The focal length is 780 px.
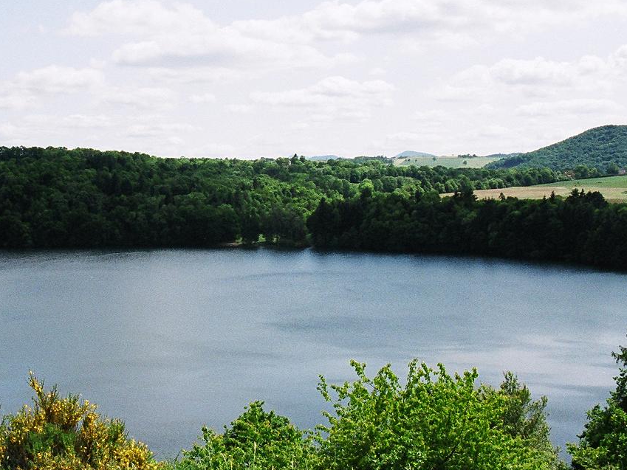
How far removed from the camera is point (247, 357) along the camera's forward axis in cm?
3750

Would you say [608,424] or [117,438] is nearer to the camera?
[117,438]

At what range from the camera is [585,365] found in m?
36.2

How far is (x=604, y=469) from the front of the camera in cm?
960

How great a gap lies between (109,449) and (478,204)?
75826 mm

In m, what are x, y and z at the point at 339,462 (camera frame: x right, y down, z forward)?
(0.25, 2.29, 8.02)

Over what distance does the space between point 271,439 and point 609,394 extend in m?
22.7

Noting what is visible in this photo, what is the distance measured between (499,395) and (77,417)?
5.73 m

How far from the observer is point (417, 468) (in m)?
7.48

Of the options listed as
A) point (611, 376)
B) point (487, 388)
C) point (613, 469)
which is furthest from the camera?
point (611, 376)

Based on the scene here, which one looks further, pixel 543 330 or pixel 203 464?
pixel 543 330

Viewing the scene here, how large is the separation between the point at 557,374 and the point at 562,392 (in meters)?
2.65

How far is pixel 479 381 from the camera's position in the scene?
32.5m

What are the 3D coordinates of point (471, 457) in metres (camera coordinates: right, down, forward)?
(1.53, 2.17, 7.90)

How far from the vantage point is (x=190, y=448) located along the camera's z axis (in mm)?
22784

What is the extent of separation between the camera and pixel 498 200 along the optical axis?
81.1 m

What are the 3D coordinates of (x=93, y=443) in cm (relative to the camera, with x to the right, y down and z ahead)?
(-222, 210, 786)

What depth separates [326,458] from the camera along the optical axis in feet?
28.8

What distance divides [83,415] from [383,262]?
68.2 metres

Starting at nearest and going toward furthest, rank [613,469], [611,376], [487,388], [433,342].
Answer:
[613,469], [487,388], [611,376], [433,342]

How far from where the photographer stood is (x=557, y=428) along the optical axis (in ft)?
89.1

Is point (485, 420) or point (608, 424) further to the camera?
point (608, 424)

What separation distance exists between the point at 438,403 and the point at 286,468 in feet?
7.24
